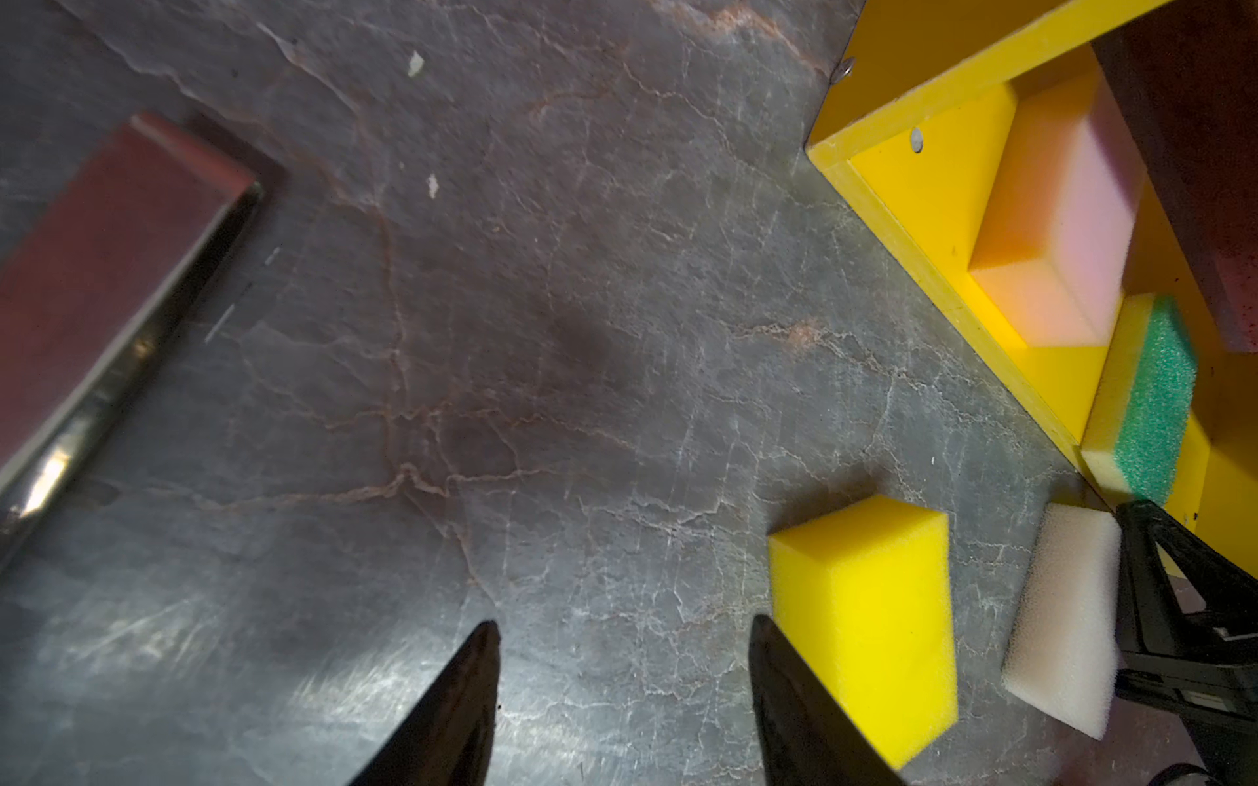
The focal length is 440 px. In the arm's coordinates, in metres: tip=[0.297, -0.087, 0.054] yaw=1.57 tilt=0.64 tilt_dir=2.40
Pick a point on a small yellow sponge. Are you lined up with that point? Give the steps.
Small yellow sponge: pixel (858, 566)
Spot straight below the gripper: (551, 566)
Gap right in the image ~ 0.101 m
Gap up in the image ~ -0.007 m
Image right, in the arm's axes = (cos(yaw), sin(yaw)) = (cos(1.57), sin(1.57)) = (0.001, 1.000)
Image up, in the arm's axes = (-sin(yaw), cos(yaw)) = (-1.000, 0.001)
Move = gap right * image right + gap up * image up = 0.101 * (0.001, 1.000) + (-0.007) * (-1.000, 0.001) = (0.007, 0.101) m
Goal = tip + move = (0.297, -0.087) + (0.007, 0.101) = (0.304, 0.014) m
Length of the move = sqrt(0.007**2 + 0.101**2) = 0.101 m
Lined up (within 0.02 m)? 0.101 >= 0.02, so no
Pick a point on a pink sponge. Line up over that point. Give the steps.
Pink sponge: pixel (1059, 219)
Spot straight below the gripper: (551, 566)
Gap right in the image ~ 0.213 m
Gap up in the image ~ 0.119 m
Image right, in the arm's axes = (cos(yaw), sin(yaw)) = (cos(1.57), sin(1.57)) = (0.001, 1.000)
Image up, in the arm's axes = (-sin(yaw), cos(yaw)) = (-1.000, 0.001)
Move = gap right * image right + gap up * image up = 0.213 * (0.001, 1.000) + 0.119 * (-1.000, 0.001) = (-0.119, 0.213) m
Goal = tip + move = (0.297, -0.087) + (-0.119, 0.213) = (0.178, 0.126) m
Length of the move = sqrt((-0.119)**2 + 0.213**2) = 0.244 m
Already lined up (within 0.02 m)? 0.244 >= 0.02, so no
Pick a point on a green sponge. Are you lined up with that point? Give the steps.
Green sponge: pixel (1137, 421)
Spot straight below the gripper: (551, 566)
Gap right in the image ~ 0.347 m
Gap up in the image ~ 0.032 m
Image right, in the arm's axes = (cos(yaw), sin(yaw)) = (cos(1.57), sin(1.57)) = (0.001, 1.000)
Image up, in the arm's axes = (-sin(yaw), cos(yaw)) = (-1.000, 0.001)
Move = gap right * image right + gap up * image up = 0.347 * (0.001, 1.000) + 0.032 * (-1.000, 0.001) = (-0.032, 0.347) m
Goal = tip + move = (0.297, -0.087) + (-0.032, 0.347) = (0.265, 0.260) m
Length of the move = sqrt((-0.032)**2 + 0.347**2) = 0.348 m
Lined up (within 0.02 m)? 0.348 >= 0.02, so no
